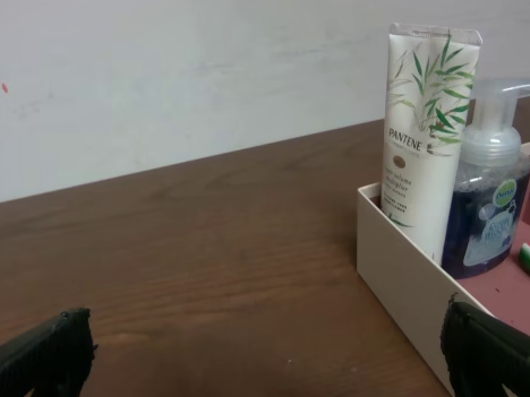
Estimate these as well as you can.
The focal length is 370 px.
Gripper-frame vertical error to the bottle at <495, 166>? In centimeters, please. down: 2.9 cm
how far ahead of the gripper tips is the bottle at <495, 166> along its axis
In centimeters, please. 18.3 cm
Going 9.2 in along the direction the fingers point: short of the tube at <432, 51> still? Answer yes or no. no
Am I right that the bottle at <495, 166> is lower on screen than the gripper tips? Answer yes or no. no
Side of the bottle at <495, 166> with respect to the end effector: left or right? right
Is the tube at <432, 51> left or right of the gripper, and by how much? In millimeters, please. right: 102 mm
